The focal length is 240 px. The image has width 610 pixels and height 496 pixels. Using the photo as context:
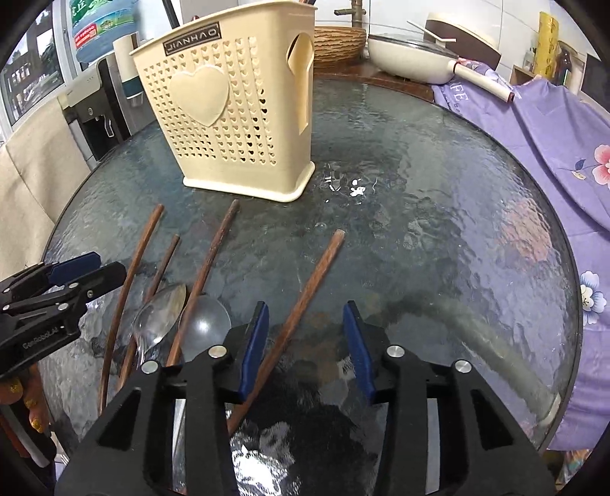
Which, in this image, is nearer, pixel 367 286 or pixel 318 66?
pixel 367 286

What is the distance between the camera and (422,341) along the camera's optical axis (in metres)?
0.123

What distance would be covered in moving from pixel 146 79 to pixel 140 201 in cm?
14.2

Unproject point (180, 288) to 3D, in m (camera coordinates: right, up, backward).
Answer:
(-0.090, -0.030, -0.150)

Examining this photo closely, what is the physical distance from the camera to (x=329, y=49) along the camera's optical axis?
1.637 feet

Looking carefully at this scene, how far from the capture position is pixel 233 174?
192 millimetres

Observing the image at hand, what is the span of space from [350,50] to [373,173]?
61.3 centimetres

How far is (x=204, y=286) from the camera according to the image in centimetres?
15.3

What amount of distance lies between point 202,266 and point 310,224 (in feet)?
0.292

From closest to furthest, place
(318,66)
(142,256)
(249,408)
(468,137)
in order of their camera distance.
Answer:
(249,408) → (142,256) → (468,137) → (318,66)

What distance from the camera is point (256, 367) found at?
84mm

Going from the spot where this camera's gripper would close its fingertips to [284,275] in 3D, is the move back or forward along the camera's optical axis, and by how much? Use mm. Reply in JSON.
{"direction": "forward", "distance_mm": 27}

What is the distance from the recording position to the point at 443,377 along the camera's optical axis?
0.212ft

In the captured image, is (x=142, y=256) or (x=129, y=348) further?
(x=142, y=256)

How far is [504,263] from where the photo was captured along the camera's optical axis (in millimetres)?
151

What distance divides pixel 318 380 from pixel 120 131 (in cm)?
92.3

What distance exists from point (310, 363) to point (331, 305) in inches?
1.54

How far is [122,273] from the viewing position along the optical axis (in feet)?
0.448

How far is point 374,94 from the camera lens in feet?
1.299

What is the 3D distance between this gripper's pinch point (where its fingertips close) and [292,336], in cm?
1.9

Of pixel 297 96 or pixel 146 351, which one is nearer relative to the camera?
pixel 146 351

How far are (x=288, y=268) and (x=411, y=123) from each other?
1.008 feet

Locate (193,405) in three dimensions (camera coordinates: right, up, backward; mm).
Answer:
(-32, -45, -50)

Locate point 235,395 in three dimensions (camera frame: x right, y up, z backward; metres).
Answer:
(-0.022, -0.048, -0.063)

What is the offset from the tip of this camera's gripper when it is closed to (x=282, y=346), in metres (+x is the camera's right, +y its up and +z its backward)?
(-0.014, -0.021, 0.003)

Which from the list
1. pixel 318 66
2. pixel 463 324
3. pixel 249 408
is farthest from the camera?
pixel 318 66

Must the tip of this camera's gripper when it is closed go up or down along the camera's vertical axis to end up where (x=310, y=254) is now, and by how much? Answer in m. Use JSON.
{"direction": "up", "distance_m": 0.031}
